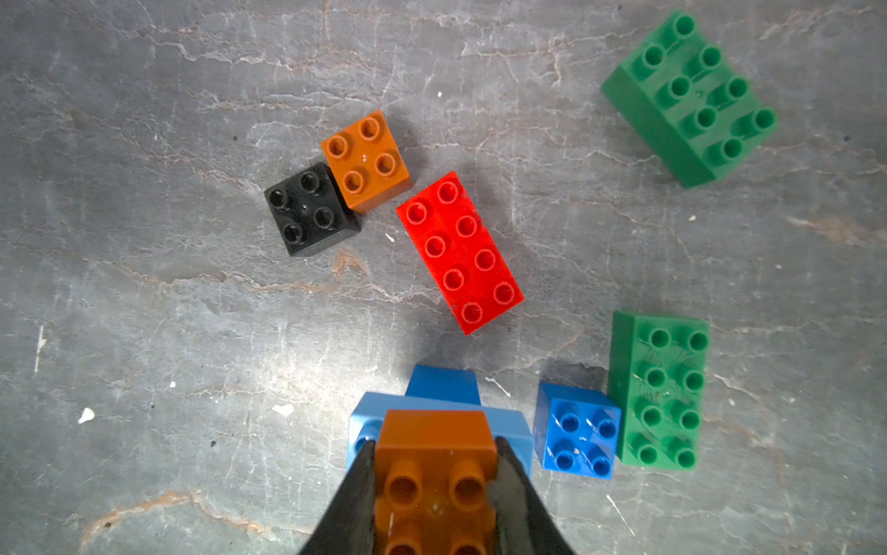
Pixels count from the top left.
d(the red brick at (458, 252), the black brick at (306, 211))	7.2cm.
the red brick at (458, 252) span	6.3cm.
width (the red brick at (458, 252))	3.1cm.
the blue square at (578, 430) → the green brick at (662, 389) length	4.2cm.
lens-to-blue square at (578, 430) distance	13.7cm.
